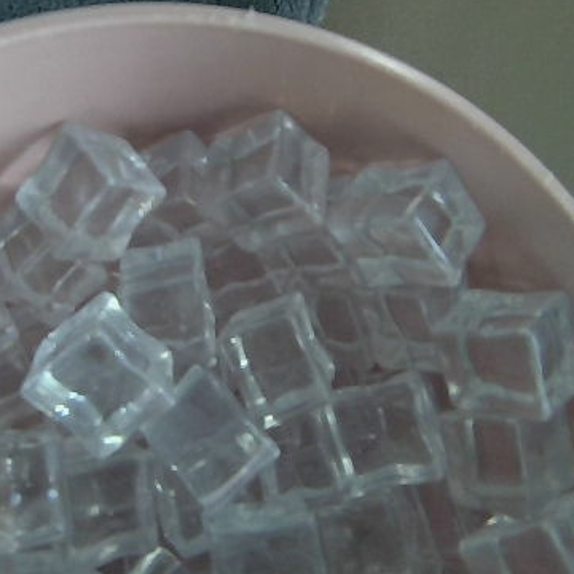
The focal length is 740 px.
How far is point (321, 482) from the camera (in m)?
0.171
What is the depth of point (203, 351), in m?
0.167
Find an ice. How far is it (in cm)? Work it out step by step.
Pixel: (99, 372)
Edges: (54, 332), (145, 420)
Span in pixels = √((145 − 54)² + (420 − 332)²) = 127 px
Actual span ≈ 2.9 cm
Depth = focal length × actual span ÷ span in pixels = 740 × 2.9 ÷ 127 = 16.9 cm
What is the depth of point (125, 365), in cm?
16.6
